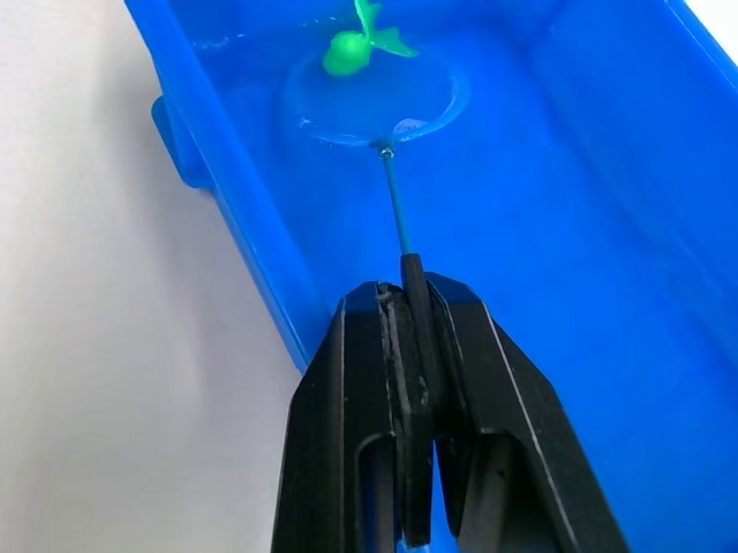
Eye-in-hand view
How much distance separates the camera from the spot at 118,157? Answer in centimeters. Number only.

18.1

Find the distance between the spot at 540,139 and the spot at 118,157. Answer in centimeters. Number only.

18.7

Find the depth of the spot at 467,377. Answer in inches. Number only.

2.4

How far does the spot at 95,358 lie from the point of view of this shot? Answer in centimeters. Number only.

15.5

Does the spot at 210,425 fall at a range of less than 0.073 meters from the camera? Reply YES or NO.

NO

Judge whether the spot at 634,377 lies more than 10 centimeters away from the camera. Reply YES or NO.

YES

